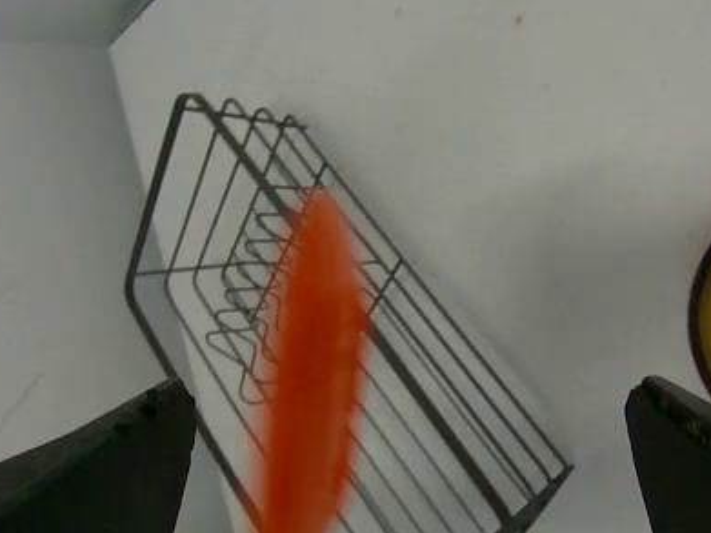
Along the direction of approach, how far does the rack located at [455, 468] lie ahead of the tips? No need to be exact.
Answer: 0.18 m
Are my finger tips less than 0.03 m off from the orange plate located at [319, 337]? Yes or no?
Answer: no
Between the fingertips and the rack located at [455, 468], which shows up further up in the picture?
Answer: the fingertips
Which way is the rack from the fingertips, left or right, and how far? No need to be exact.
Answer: 0.03 m to the right
